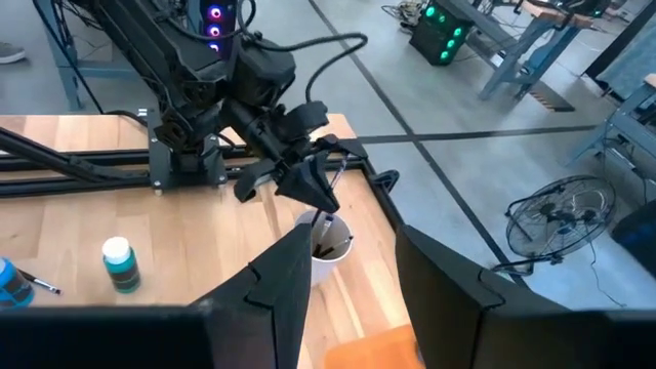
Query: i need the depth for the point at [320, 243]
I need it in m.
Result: Maybe 0.51 metres.
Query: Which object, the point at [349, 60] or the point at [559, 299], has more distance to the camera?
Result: The point at [349, 60] is more distant.
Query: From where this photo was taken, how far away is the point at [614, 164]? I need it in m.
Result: Its depth is about 2.97 metres.
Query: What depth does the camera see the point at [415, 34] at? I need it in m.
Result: 3.56 metres, roughly.
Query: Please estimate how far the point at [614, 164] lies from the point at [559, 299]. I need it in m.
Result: About 1.95 metres apart.
